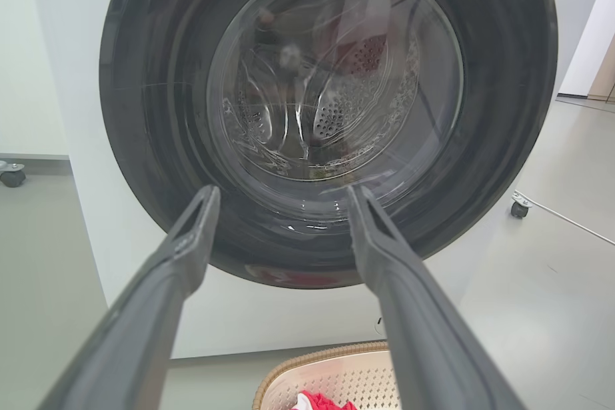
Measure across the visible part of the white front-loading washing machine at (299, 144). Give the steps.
True size ≈ 55.6 cm
Opposite edges: (68, 144), (532, 144)
Size in pixels = 532 − 68 = 464 px
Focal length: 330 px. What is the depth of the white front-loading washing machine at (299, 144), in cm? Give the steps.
Distance from the camera = focal length × true size ÷ size in pixels = 330 × 55.6 ÷ 464 = 39.5 cm
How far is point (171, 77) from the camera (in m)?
0.325
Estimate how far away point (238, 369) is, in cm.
58.1
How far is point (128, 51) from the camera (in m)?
0.304
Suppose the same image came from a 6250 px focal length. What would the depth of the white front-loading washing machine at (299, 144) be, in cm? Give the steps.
Distance from the camera = focal length × true size ÷ size in pixels = 6250 × 55.6 ÷ 464 = 748.9 cm
